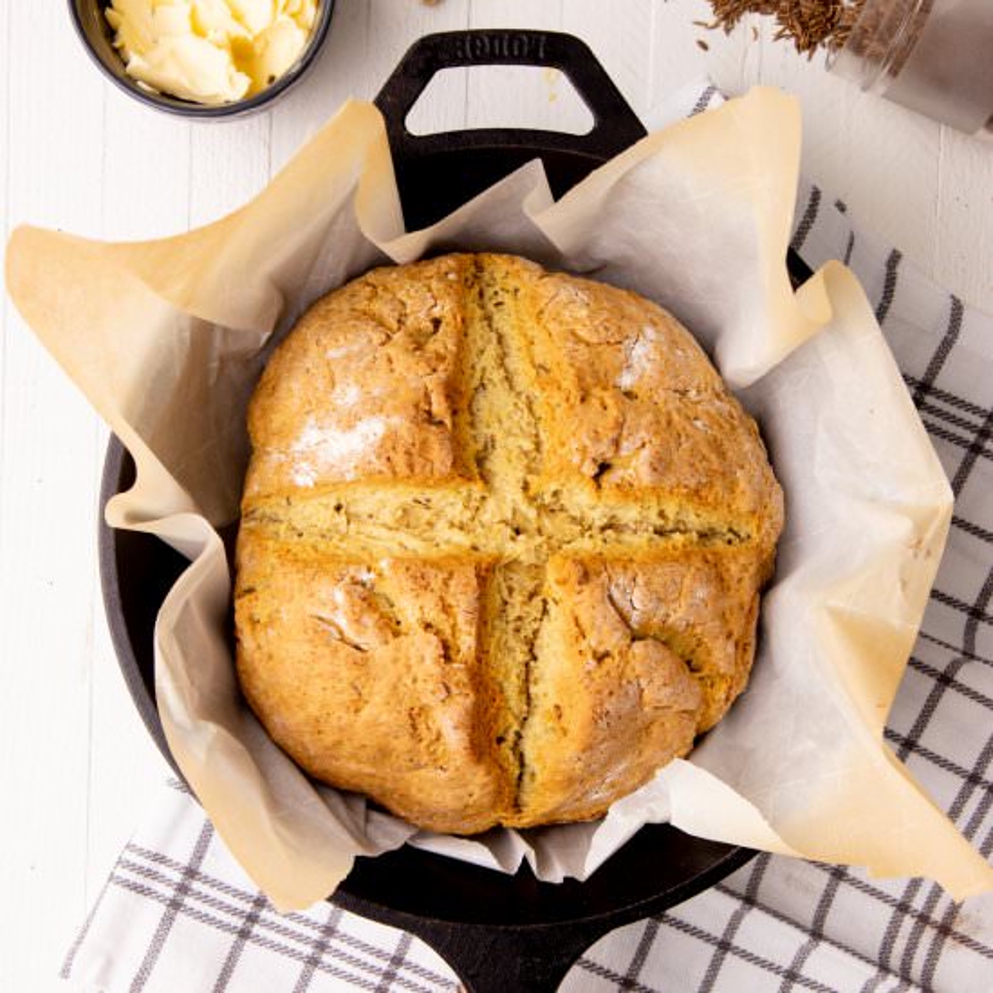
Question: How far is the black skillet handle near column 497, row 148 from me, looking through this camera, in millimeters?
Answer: 793

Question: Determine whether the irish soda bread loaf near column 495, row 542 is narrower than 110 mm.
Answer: No.

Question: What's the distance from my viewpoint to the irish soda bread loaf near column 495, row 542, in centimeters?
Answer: 75.4

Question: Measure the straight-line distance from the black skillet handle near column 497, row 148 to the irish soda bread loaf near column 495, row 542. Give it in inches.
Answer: 6.4

